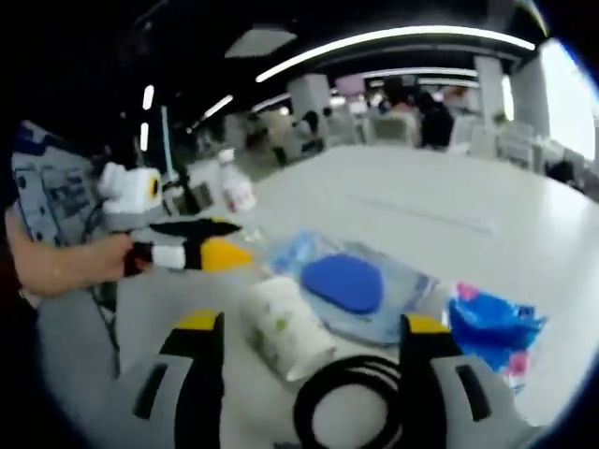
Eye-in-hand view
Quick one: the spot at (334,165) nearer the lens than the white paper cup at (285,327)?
No
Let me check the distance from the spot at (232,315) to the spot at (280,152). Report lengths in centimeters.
457.0 centimeters
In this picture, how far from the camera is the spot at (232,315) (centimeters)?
22.6 centimeters
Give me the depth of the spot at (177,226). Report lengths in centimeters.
20.1 centimeters
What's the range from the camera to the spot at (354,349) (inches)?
6.5 inches
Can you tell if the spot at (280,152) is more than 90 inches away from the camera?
Yes
